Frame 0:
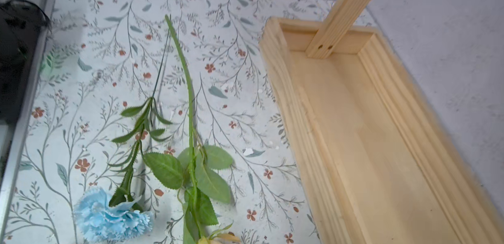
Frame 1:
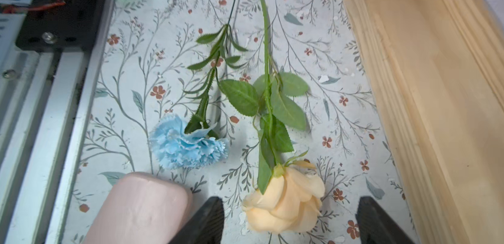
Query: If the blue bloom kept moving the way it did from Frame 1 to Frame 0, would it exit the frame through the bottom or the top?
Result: The bottom
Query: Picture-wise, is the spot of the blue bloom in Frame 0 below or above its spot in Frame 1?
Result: Below
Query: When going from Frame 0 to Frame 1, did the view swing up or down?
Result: Down
